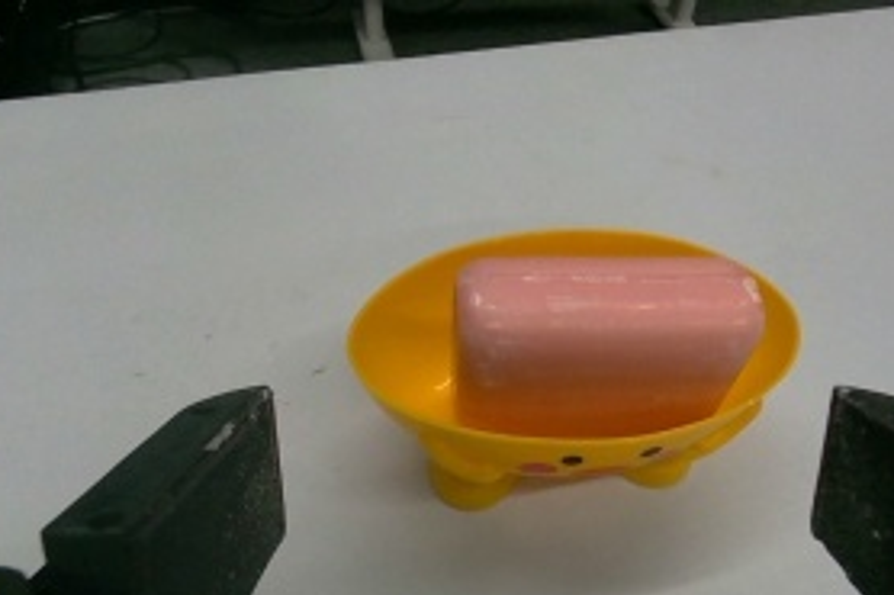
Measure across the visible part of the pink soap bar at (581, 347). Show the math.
Real span ~ 7.4 cm
Endpoints: (458, 347), (754, 347)
Span in pixels = 754 - 458 = 296 px
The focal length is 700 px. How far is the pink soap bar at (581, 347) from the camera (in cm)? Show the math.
Depth = focal length * real span / span in pixels = 700 * 7.4 / 296 = 17.5 cm
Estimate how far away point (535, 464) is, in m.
0.18
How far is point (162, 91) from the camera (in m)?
0.34
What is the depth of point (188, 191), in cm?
30.0
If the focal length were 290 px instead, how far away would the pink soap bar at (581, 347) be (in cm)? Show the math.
Depth = focal length * real span / span in pixels = 290 * 7.4 / 296 = 7.2 cm
